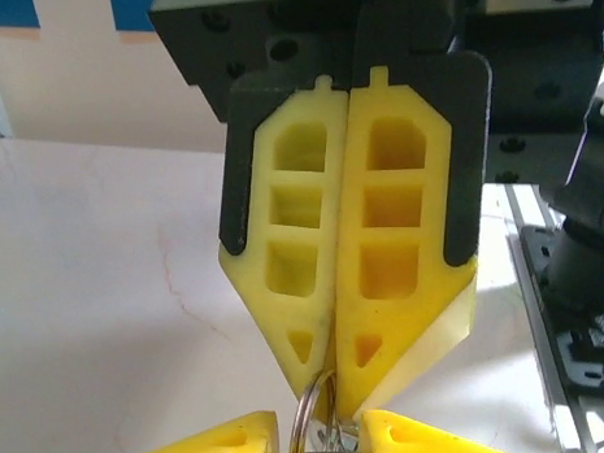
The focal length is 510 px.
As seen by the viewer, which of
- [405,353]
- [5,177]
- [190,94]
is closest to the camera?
[405,353]

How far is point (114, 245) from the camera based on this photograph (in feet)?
1.575

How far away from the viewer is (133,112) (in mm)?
743

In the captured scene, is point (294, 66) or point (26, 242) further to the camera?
point (26, 242)

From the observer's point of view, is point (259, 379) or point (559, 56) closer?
point (559, 56)

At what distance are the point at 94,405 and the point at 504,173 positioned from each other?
0.965ft

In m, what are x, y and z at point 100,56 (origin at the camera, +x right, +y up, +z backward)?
(-0.276, 0.233, -0.711)

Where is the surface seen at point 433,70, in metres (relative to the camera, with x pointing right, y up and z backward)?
(0.024, 0.029, -0.095)

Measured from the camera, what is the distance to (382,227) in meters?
0.093

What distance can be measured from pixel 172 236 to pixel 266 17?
0.400 m

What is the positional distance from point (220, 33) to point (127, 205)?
0.457 m

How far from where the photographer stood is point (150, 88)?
2.362 ft

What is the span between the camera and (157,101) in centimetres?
72.7

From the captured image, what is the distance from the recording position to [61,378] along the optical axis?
34.5 cm

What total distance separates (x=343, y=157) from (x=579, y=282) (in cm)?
33.7

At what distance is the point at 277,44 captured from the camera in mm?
114

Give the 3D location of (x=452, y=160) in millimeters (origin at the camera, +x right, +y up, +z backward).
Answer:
(27, 12, -91)

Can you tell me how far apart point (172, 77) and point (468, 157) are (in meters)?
0.676

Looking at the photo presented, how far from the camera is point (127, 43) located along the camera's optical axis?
69.4 centimetres

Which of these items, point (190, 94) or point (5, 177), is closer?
point (5, 177)

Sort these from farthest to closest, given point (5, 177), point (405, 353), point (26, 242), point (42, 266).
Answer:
point (5, 177) → point (26, 242) → point (42, 266) → point (405, 353)

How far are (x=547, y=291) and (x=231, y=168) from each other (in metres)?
0.366

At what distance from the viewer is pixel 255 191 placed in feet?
0.333
